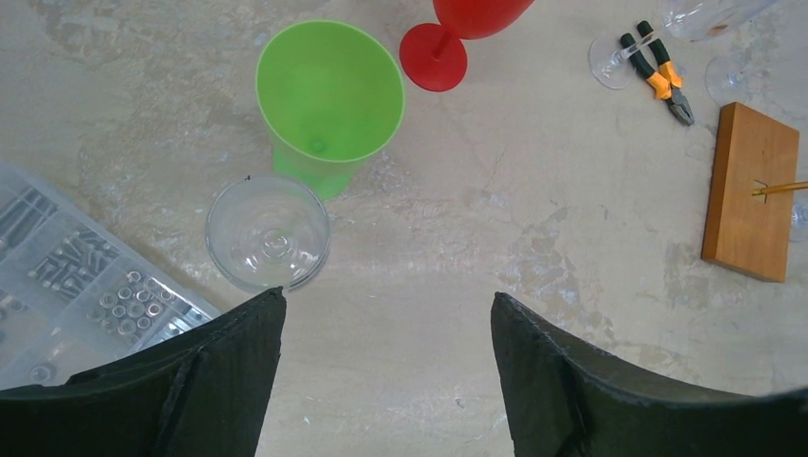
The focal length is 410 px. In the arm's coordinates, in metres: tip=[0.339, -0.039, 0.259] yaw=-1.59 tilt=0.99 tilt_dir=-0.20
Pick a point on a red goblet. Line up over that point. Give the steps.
Red goblet: pixel (473, 19)
Where the gripper would land: (329, 290)
Offset right in the image ≈ 0.089 m
Offset up in the image ≈ 0.203 m
Image right, in the arm's axes = (cos(yaw), sin(yaw)) = (cos(-1.59), sin(-1.59)) = (-0.019, -1.000)
Image up, in the arm's axes = (-sin(yaw), cos(yaw)) = (1.000, -0.019)
Move = offset right · image right + offset up · image up = 0.089 · (-0.019, -1.000) + 0.203 · (1.000, -0.019) = (0.201, -0.093) m
New position = tip + move = (0.339, -0.039) + (0.201, -0.093) = (0.540, -0.132) m
Length of the move = √(0.201² + (-0.093)²) = 0.221 m
Lined up to begin with (within 0.02 m)? 0.221 ≥ 0.02, so no
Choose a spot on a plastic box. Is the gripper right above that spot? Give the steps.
Plastic box: pixel (90, 304)
Where the gripper would land: (329, 290)
Offset right in the image ≈ -0.186 m
Offset up in the image ≈ -0.012 m
Image right, in the arm's axes = (cos(yaw), sin(yaw)) = (cos(-1.59), sin(-1.59)) = (-0.019, -1.000)
Image up, in the arm's axes = (-sin(yaw), cos(yaw)) = (1.000, -0.019)
Move = offset right · image right + offset up · image up = -0.186 · (-0.019, -1.000) + (-0.012) · (1.000, -0.019) = (-0.008, 0.186) m
New position = tip + move = (0.339, -0.039) + (-0.008, 0.186) = (0.331, 0.147) m
Length of the move = √((-0.008)² + 0.186²) = 0.186 m
Lined up (within 0.02 m)? 0.186 ≥ 0.02, so no
